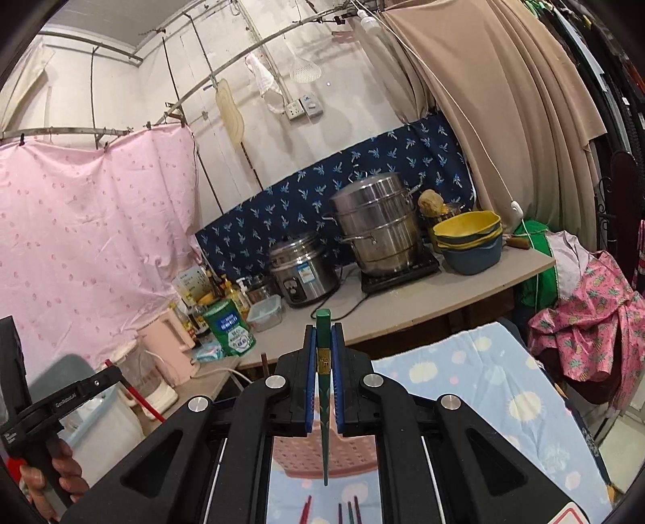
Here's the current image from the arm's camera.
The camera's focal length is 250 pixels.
Tell me whether point (x=360, y=73) is closer to the camera than point (x=199, y=150). (Y/N)
=> Y.
How far from the camera would you say point (x=174, y=265) is? Answer in meters.
=> 1.126 metres.
Please tell me the depth of the blue patterned cloth at (x=463, y=375) as seen from the camera. Answer in meters.
=> 0.398 metres.
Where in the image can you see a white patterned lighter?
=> No white patterned lighter visible.
